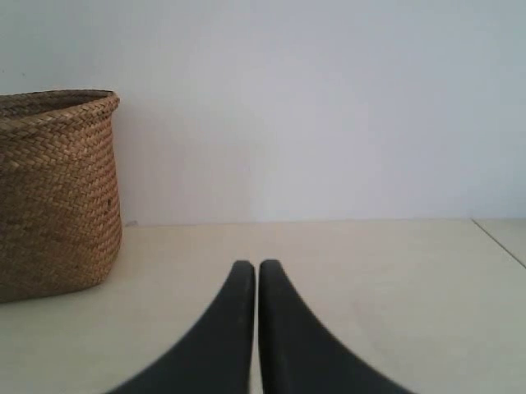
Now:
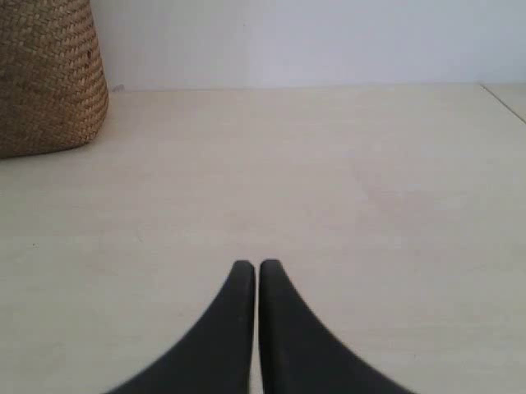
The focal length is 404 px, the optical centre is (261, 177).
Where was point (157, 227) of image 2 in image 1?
hidden
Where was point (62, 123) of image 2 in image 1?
[77, 267]
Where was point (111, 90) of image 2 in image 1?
[125, 226]
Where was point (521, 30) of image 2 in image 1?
[502, 171]
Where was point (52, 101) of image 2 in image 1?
[70, 247]
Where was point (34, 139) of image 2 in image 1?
[50, 282]
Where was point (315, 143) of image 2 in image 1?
[317, 282]
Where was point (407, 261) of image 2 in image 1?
out of view
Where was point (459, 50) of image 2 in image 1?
[446, 189]
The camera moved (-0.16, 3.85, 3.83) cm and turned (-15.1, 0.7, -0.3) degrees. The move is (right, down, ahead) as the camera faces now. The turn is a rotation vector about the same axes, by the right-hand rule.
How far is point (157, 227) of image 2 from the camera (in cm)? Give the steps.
Match in image 1: hidden, so can't triangulate
Depth ≈ 39.4 cm
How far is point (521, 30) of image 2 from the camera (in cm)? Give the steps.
Match in image 1: (502, 171)
Lens distortion: small
With the camera's turn undone = (502, 171) rotated by (15.1, -0.7, 0.3) degrees = (505, 63)
Shift in y = 63 - 30 = 33 px
Pixels from centre = 63 - 177 = -114 px
Depth = (focal length × move down - pixels from centre × move ahead) / shift = (404 × 3.85 - (-114) × 3.83) / 33 = (1555.4 - (-436.62)) / 33 = 1992.02 / 33 = 60.4 cm
